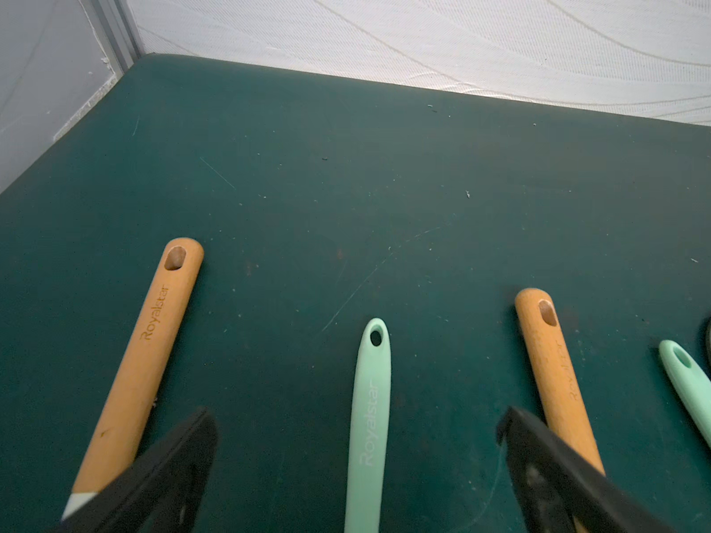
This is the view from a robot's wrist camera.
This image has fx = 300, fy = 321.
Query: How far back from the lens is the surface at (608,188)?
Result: around 283 millimeters
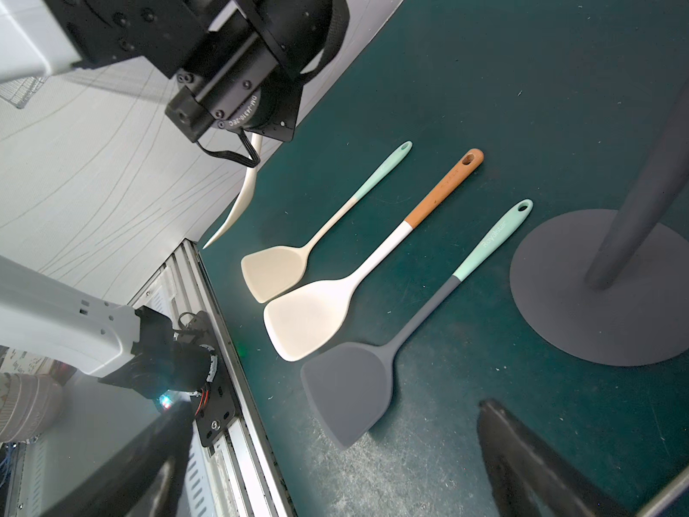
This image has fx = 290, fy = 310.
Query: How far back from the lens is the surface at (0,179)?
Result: around 426 millimeters
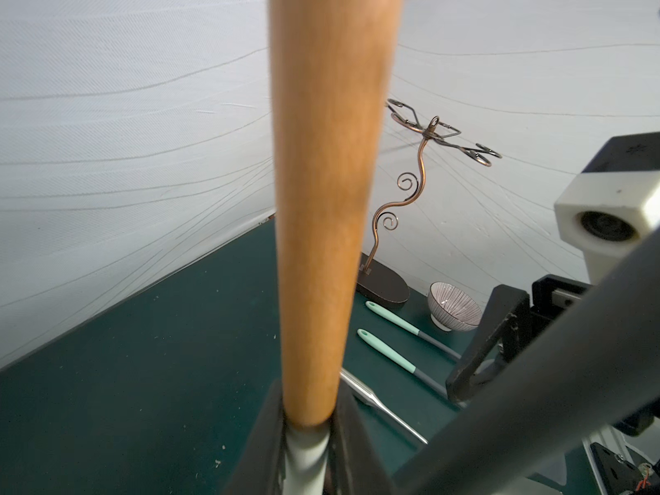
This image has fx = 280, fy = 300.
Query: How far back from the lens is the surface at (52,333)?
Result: around 319 millimeters
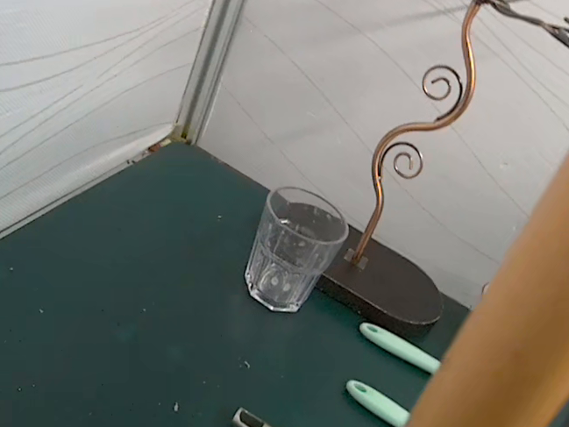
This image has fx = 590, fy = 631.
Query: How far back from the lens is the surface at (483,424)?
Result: around 82 millimeters
